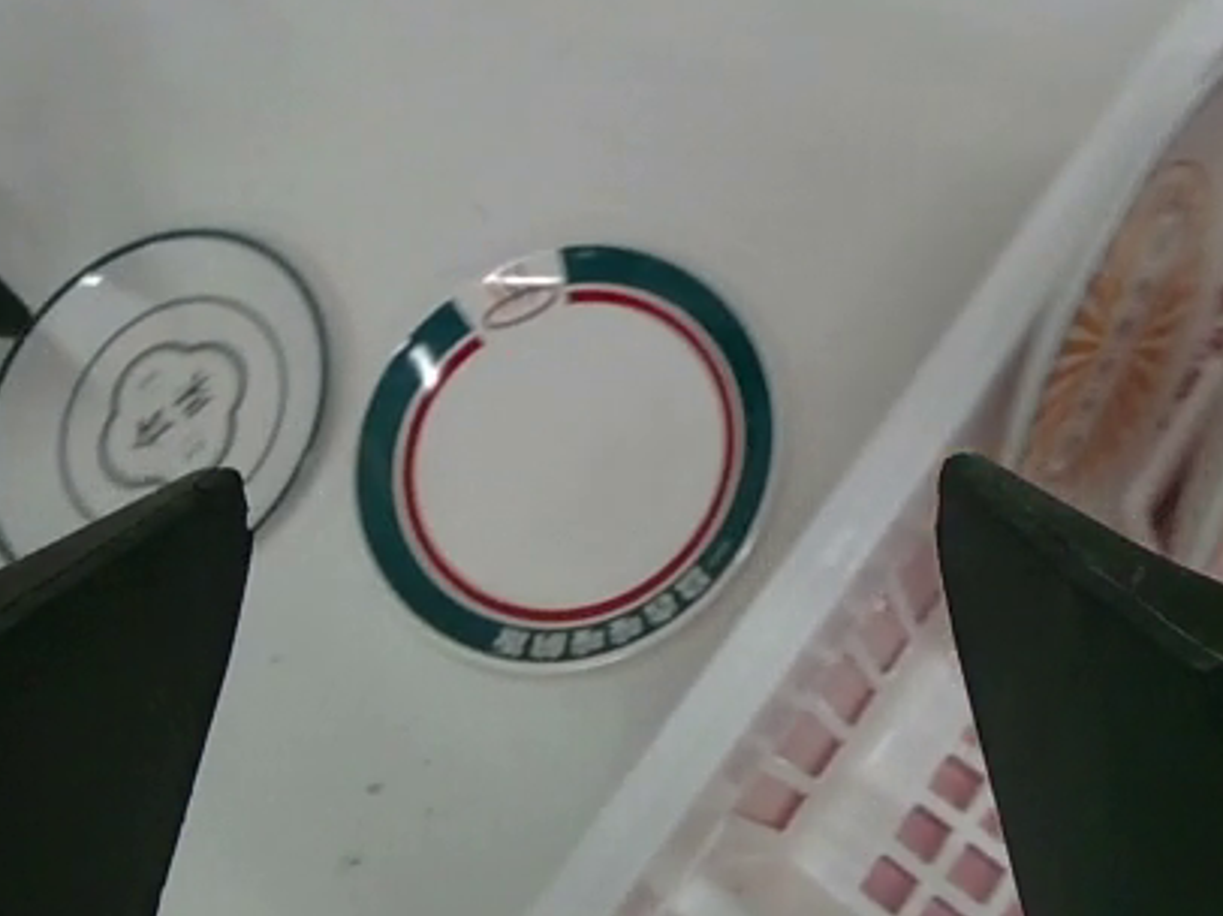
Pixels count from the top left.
(1) Width of the plate near [570, 423] please. Measure in cm. Tell me briefly.
Solution: The breadth of the plate near [570, 423] is about 17.3 centimetres.
